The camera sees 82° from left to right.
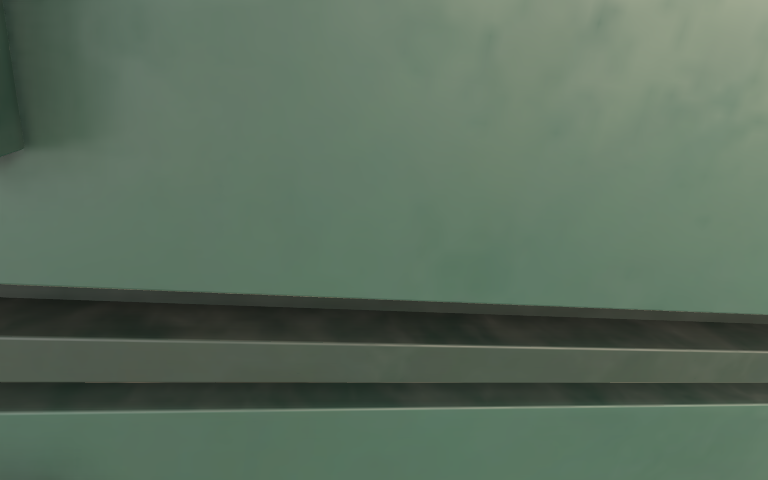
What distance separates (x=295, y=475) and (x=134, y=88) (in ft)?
0.83

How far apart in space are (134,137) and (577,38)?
0.22 m

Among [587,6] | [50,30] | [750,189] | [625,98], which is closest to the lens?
[50,30]

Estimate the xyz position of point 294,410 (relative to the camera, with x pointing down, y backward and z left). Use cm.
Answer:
(10.7, -28.0, 5.6)

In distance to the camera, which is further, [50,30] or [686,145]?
[686,145]

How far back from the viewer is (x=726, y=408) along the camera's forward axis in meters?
0.35

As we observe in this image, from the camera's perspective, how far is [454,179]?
0.24m

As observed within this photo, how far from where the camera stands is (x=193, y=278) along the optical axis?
0.773 ft

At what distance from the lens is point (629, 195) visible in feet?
0.85

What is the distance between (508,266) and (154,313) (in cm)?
21.5

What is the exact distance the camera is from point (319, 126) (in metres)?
0.22

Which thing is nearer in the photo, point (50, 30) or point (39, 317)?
point (50, 30)

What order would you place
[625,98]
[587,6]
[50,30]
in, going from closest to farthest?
[50,30]
[587,6]
[625,98]

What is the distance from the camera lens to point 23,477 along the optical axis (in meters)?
0.27

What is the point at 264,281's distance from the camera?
243mm

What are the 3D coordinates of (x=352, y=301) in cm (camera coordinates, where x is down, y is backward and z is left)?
(4.2, -30.3, 2.1)

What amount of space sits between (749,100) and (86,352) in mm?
393

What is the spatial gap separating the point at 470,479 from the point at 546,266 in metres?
0.18

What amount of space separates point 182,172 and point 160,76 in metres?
0.04

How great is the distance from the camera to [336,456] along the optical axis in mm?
299

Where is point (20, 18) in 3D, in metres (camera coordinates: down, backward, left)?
(-0.090, -0.181, 0.148)

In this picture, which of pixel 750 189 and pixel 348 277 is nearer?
pixel 348 277

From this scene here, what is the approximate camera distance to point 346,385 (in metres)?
0.31
